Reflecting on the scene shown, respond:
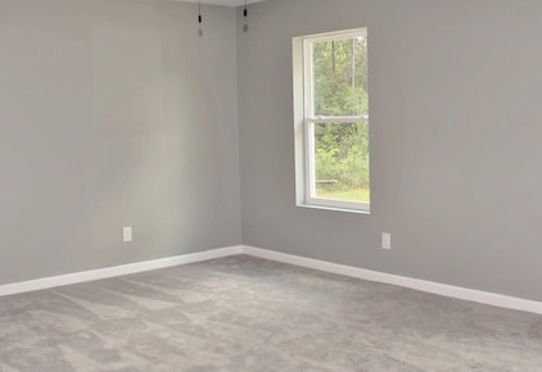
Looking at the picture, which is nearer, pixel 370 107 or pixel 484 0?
pixel 484 0

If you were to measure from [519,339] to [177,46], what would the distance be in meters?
3.83

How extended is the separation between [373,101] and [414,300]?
5.20ft

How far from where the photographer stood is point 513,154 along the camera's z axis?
14.0 feet

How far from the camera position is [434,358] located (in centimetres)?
354

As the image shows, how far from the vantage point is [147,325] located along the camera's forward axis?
4328 millimetres

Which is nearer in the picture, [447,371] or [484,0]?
[447,371]

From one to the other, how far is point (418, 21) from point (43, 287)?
3.57m

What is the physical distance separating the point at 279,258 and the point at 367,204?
1.10 meters

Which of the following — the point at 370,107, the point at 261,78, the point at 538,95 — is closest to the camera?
the point at 538,95

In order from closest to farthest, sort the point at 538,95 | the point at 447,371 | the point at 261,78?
the point at 447,371, the point at 538,95, the point at 261,78

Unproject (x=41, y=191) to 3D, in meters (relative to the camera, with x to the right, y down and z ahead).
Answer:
(-1.80, 0.04, 5.30)

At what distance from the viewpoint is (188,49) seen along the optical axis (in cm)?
599

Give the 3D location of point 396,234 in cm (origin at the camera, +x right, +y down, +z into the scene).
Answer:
(98, 38, 505)

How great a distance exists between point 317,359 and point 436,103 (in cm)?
212

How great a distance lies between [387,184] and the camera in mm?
5087

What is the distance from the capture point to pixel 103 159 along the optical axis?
559 centimetres

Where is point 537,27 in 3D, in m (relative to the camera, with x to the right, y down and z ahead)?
(1.72, -1.02, 4.04)

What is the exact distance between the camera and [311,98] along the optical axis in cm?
583

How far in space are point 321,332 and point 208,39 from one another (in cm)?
322

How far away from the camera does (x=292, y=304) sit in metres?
4.64

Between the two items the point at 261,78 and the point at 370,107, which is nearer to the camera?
the point at 370,107

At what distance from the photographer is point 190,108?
6066 millimetres
